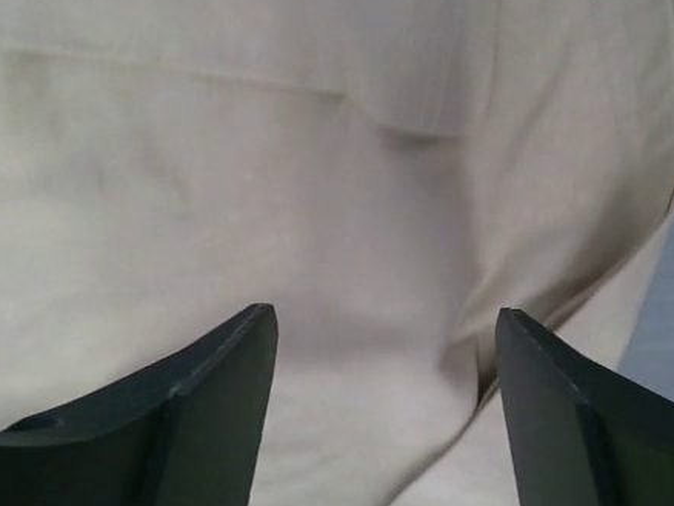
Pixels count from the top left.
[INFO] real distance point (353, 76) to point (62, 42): 10.5 centimetres
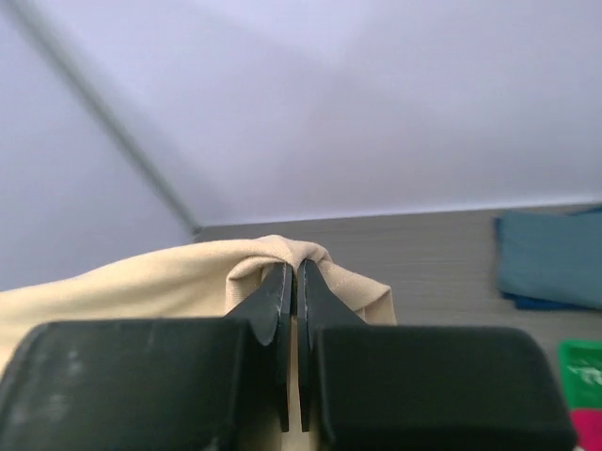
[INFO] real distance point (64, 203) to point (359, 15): 79.2 centimetres
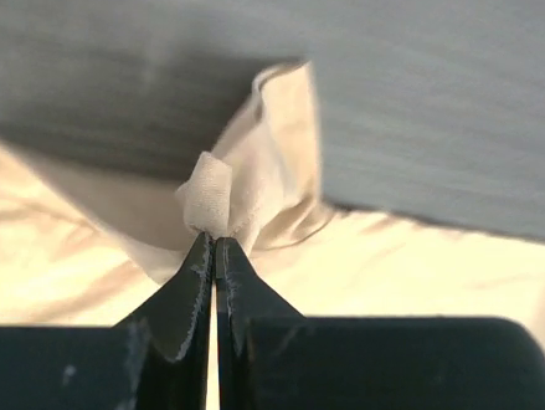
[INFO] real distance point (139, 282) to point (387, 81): 18.2 centimetres
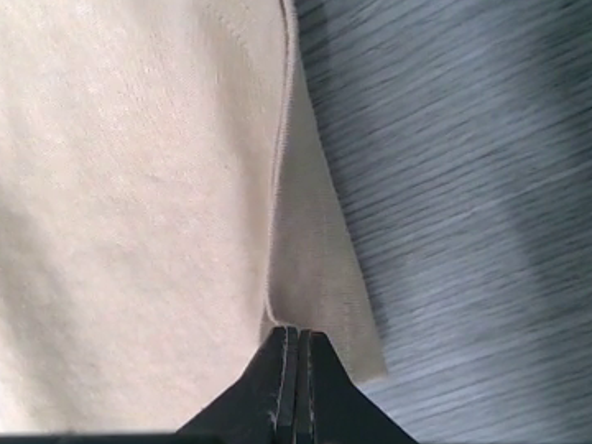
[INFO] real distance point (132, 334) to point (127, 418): 3.2 centimetres
